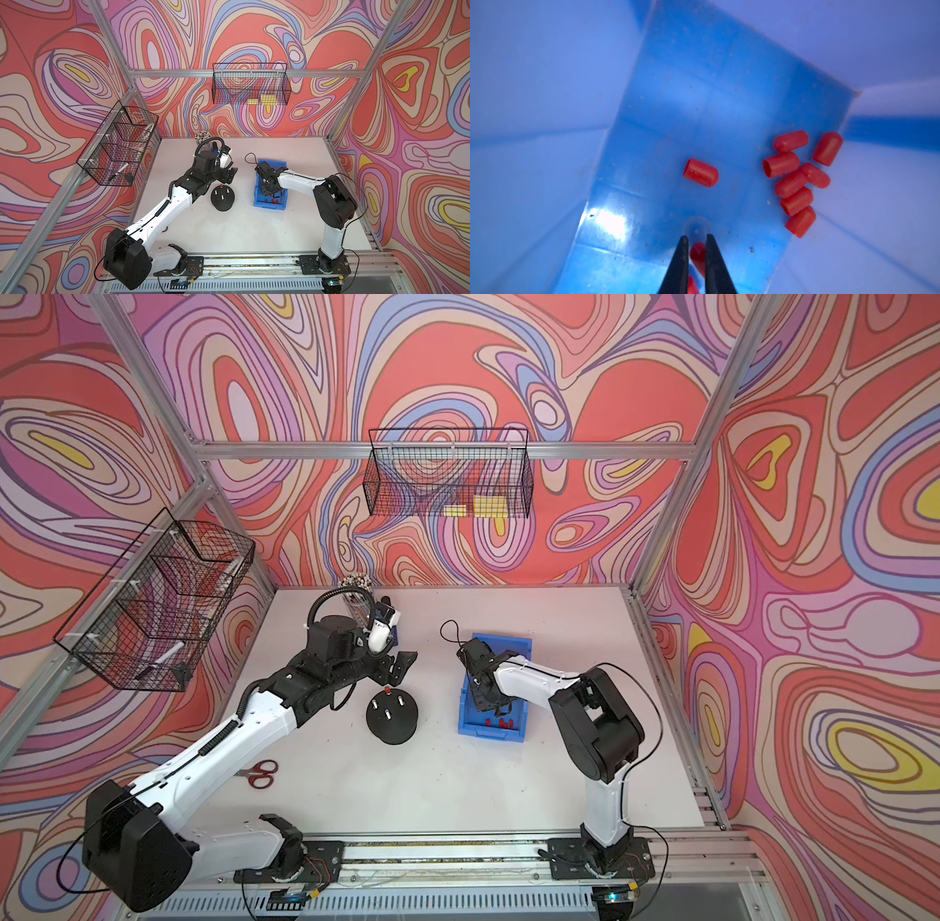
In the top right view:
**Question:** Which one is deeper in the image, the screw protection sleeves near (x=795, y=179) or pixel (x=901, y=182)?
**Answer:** The screw protection sleeves near (x=795, y=179) lies farther out.

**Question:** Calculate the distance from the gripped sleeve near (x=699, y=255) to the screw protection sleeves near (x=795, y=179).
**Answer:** roughly 7.0 centimeters

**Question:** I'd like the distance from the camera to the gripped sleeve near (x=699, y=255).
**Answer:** 10.0 centimeters, roughly.

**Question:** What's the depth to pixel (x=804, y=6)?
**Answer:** That's 7.3 centimeters.

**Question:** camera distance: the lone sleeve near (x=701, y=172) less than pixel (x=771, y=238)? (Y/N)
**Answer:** Y.

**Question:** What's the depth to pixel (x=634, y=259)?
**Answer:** 10.2 centimeters.

